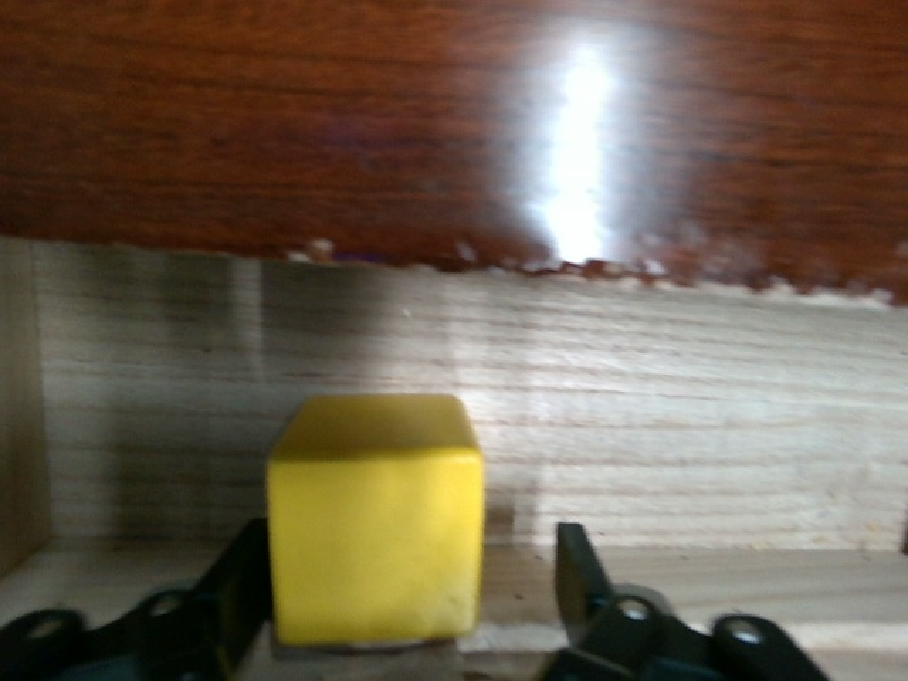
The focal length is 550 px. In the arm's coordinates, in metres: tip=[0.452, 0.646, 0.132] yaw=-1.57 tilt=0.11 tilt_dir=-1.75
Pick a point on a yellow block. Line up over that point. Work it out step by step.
Yellow block: at (373, 474)
Spot straight below the gripper: (421, 542)
Offset right in the image ≈ -0.012 m
Offset up in the image ≈ 0.036 m
Image right, in the arm's axes = (cos(yaw), sin(yaw)) = (cos(-1.57), sin(-1.57)) = (0.001, -1.000)
Image up, in the arm's axes = (-sin(yaw), cos(yaw)) = (1.000, 0.001)
Move = offset right * image right + offset up * image up = -0.012 * (0.001, -1.000) + 0.036 * (1.000, 0.001) = (0.036, 0.012) m
New position = tip + move = (0.452, 0.646) + (0.036, 0.012) = (0.488, 0.658) m
Length of the move = sqrt(0.036^2 + 0.012^2) = 0.038 m
Lined up already (within 0.02 m)? 0.038 >= 0.02, so no
